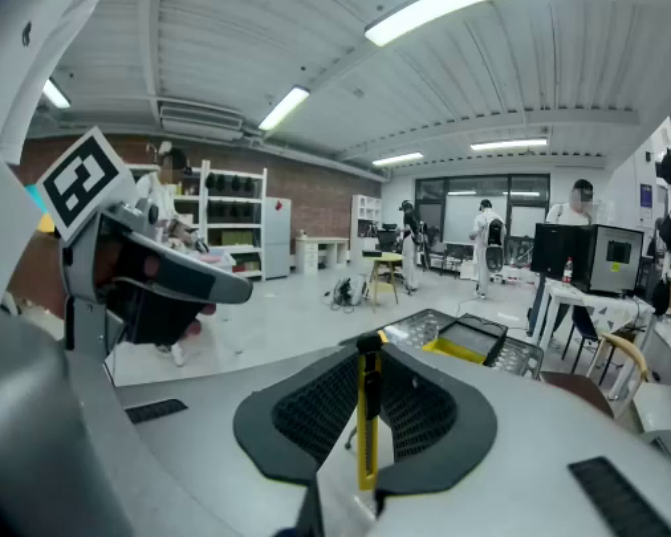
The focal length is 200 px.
| distance camera to the basket at (x=459, y=342) | 0.60 m |
| depth of pixel (x=226, y=105) | 2.37 m |
| spatial distance pixel (x=350, y=310) to the basket at (x=459, y=342) | 1.99 m |
| nearer the camera, pixel (x=434, y=72) or pixel (x=334, y=215) | pixel (x=434, y=72) |
